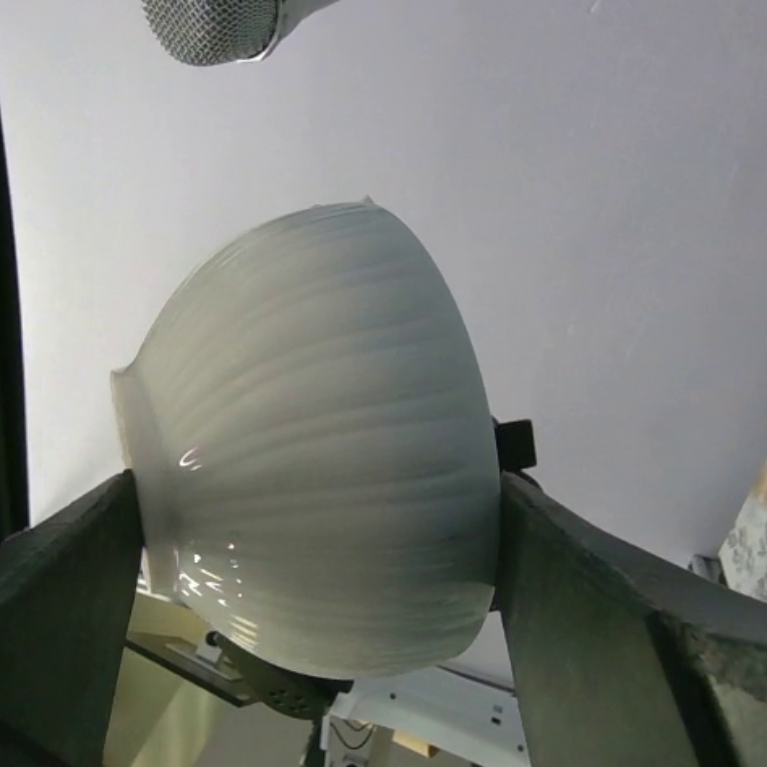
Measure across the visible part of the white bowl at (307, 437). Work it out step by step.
True size ≈ 9.5 cm
Opposite edges: (264, 225), (357, 676)
Size in the image = √((357 - 264)² + (676 - 225)²) = 460 px
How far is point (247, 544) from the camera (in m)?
0.134
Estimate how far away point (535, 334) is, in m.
0.754
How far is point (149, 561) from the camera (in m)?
0.145
